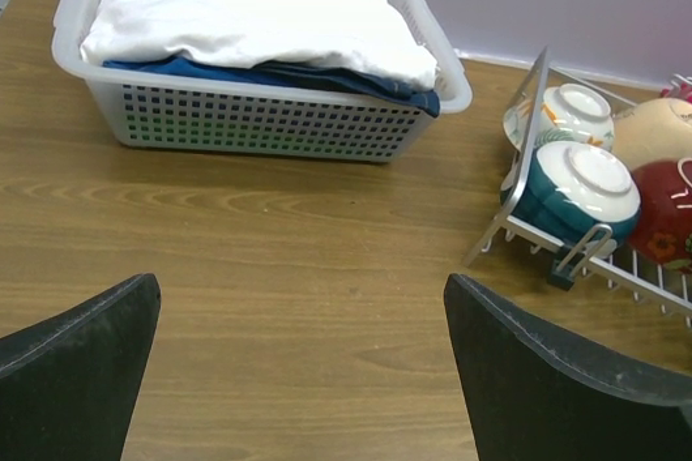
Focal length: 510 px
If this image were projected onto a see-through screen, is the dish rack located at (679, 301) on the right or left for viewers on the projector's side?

right

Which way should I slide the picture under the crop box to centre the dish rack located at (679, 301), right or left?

left

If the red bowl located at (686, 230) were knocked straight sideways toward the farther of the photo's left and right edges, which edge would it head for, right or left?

left

